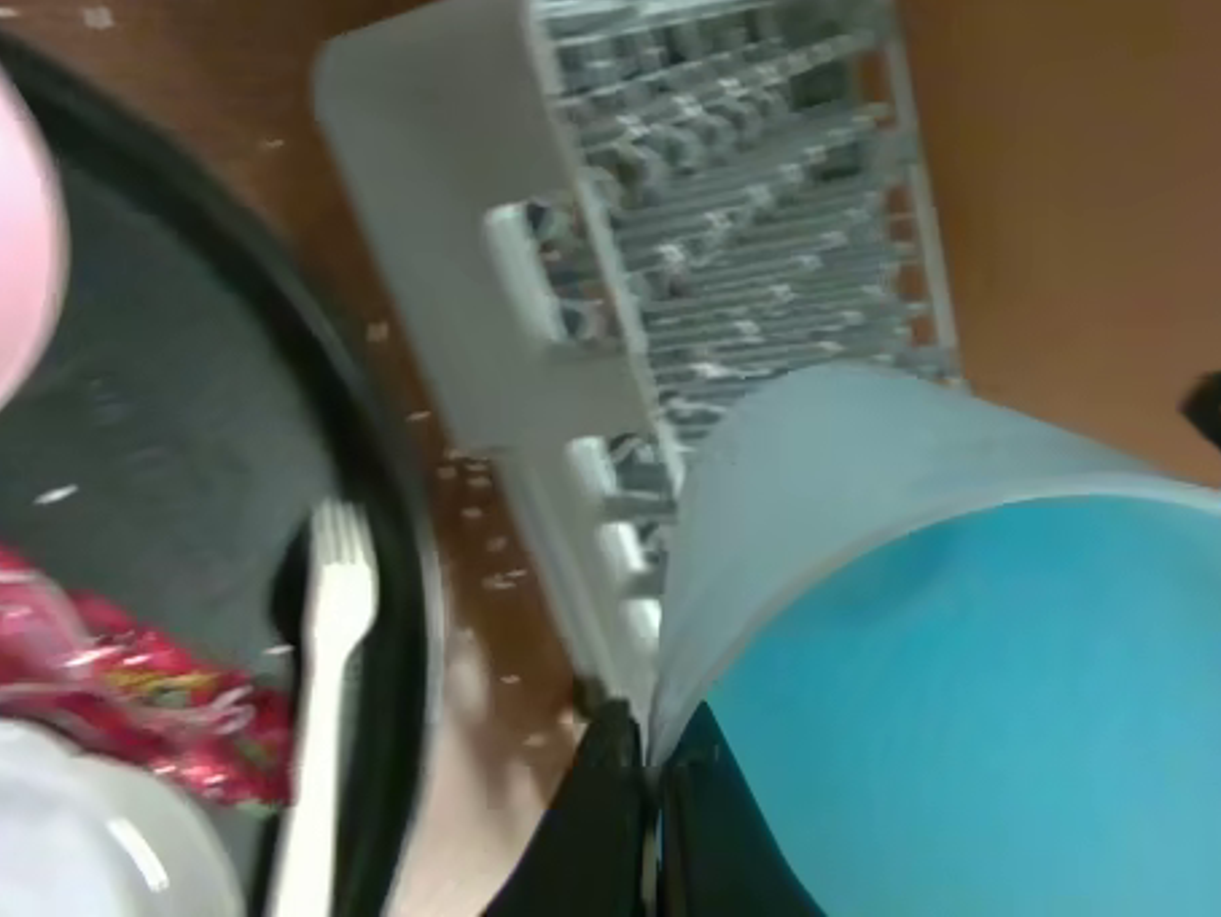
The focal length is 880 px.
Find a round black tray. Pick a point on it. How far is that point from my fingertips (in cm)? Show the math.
Where the fingertips would meet: pixel (651, 743), depth: about 9.5 cm
Round black tray: pixel (194, 418), depth: about 28.0 cm
Ahead = object depth - fingertip depth = 28.0 - 9.5 = 18.5 cm
Right of the fingertips: about -14.9 cm
Down from the fingertips: about -3.9 cm
Distance = sqrt(ahead^2 + right^2 + down^2) = sqrt(18.5^2 + (-14.9)^2 + (-3.9)^2) = 24.1 cm
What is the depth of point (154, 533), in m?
0.27
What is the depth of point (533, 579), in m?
0.42
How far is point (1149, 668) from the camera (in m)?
0.12
